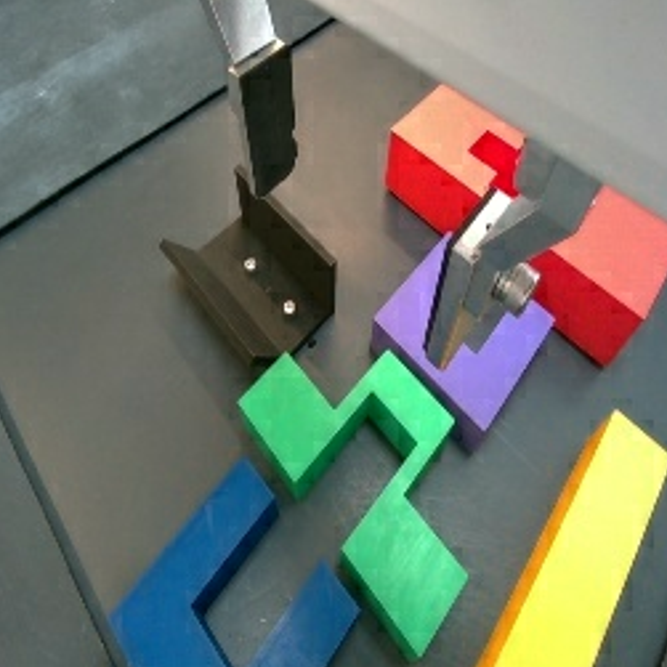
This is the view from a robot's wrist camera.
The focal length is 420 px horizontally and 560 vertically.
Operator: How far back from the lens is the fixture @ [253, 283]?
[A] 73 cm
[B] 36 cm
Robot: [B]
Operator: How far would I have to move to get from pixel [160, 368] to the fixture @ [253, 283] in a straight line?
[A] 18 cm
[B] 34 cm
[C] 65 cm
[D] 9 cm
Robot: [D]
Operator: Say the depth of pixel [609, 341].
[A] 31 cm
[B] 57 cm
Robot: [A]
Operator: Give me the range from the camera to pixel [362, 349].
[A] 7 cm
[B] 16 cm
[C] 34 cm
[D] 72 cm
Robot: [C]
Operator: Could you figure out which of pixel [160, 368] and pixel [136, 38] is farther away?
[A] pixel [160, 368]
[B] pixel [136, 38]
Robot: [B]
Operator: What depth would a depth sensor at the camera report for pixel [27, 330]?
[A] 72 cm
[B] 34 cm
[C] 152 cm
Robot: [B]
